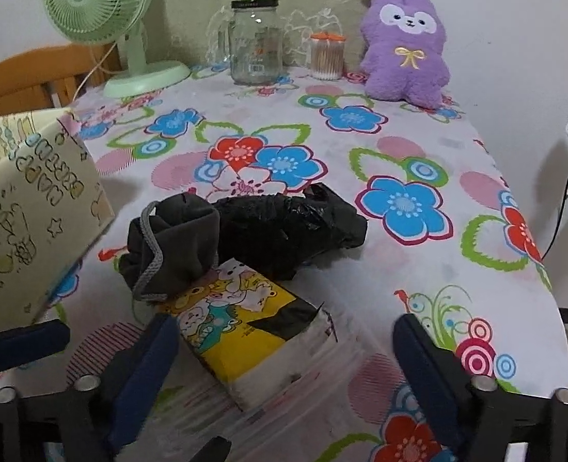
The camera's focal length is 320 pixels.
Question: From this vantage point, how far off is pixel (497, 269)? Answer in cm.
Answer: It's 19.4 centimeters away.

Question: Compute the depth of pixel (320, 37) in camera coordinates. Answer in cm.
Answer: About 42.3 centimeters.

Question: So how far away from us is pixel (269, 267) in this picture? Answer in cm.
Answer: Close to 18.0 centimeters.

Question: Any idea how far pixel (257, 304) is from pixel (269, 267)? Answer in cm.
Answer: Roughly 4.6 centimeters in a straight line.

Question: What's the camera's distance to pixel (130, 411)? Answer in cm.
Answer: Somewhere near 6.6 centimeters.

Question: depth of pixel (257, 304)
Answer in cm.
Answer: The depth is 13.6 centimeters.

